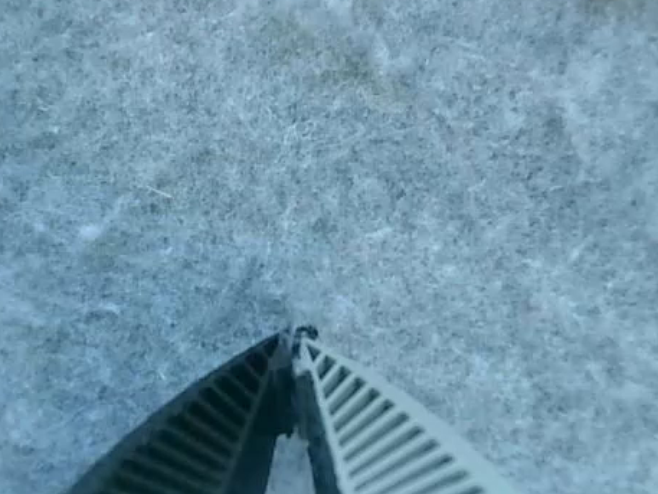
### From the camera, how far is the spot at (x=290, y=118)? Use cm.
Around 14 cm.

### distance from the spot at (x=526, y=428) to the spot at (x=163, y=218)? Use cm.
Around 8 cm.

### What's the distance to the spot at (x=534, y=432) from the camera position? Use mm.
Around 128 mm.

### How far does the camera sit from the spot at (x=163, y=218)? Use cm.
Around 14 cm.

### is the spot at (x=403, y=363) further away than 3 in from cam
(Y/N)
Y.

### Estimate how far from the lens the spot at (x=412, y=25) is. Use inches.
Around 5 in.

